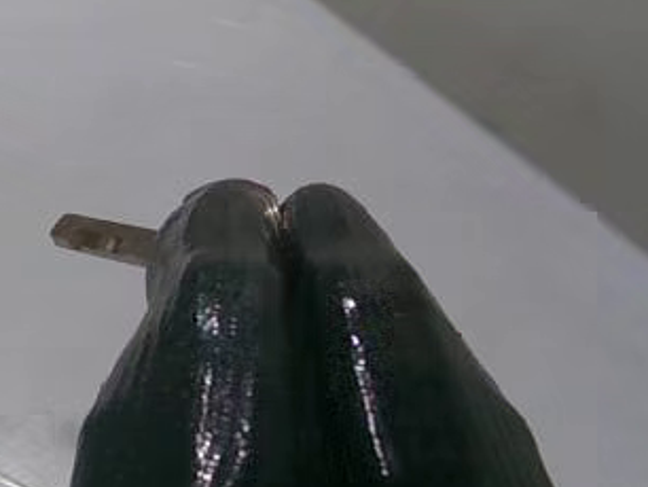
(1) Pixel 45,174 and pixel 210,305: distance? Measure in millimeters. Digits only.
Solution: 349
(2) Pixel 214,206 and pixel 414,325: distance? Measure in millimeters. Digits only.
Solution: 29
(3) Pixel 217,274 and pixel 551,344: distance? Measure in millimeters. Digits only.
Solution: 295
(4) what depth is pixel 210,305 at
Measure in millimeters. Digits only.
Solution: 69
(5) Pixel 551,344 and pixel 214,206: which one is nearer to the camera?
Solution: pixel 214,206
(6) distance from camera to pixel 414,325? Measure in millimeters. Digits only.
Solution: 72
